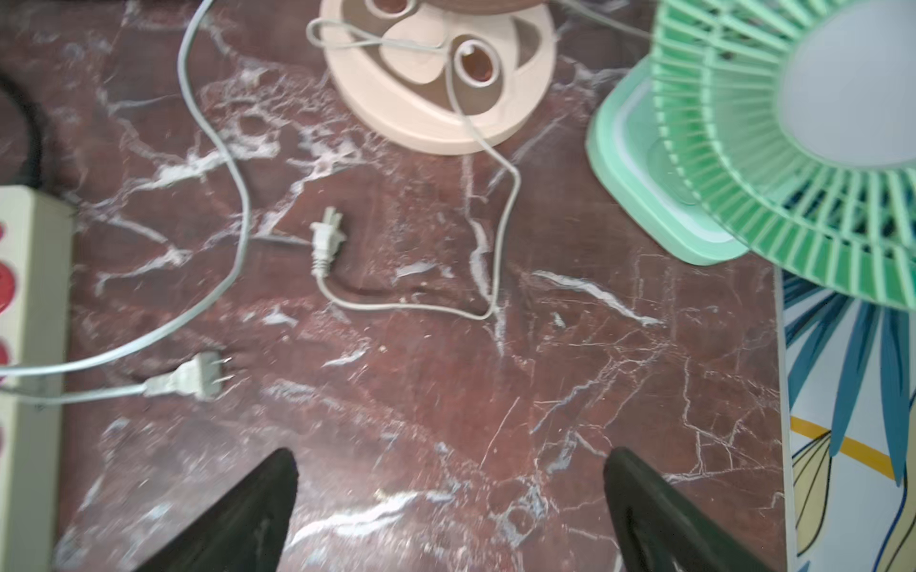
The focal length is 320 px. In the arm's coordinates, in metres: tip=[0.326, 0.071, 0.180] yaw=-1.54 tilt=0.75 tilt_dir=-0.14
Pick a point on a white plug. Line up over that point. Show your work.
White plug: at (329, 237)
Spot straight below the gripper: (418, 409)
Error right in the picture: about -0.075 m
Error up in the picture: about 0.119 m
Picture right, in the arm's axes = (cos(yaw), sin(yaw)) = (cos(-1.54), sin(-1.54)) = (0.031, -1.000)
Picture up, in the arm's axes = (-sin(yaw), cos(yaw)) = (1.000, 0.031)
Move = error right * picture right + error up * picture up = -0.075 * (0.031, -1.000) + 0.119 * (1.000, 0.031) = (0.117, 0.079) m
New position = tip + move = (0.326, 0.071) + (0.117, 0.079) = (0.443, 0.150) m
Distance to move = sqrt(0.117^2 + 0.079^2) = 0.141 m
Lined up before moving (within 0.02 m)? 0.141 >= 0.02, so no
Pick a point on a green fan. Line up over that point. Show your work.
Green fan: at (784, 82)
Spot straight below the gripper: (418, 409)
Error right in the picture: about 0.146 m
Error up in the picture: about 0.143 m
Picture right, in the arm's axes = (cos(yaw), sin(yaw)) = (cos(-1.54), sin(-1.54)) = (0.031, -1.000)
Picture up, in the arm's axes = (-sin(yaw), cos(yaw)) = (1.000, 0.031)
Move = error right * picture right + error up * picture up = 0.146 * (0.031, -1.000) + 0.143 * (1.000, 0.031) = (0.148, -0.142) m
New position = tip + move = (0.326, 0.071) + (0.148, -0.142) = (0.474, -0.071) m
Distance to move = sqrt(0.148^2 + (-0.142)^2) = 0.205 m
Lined up before moving (within 0.02 m)? 0.205 >= 0.02, so no
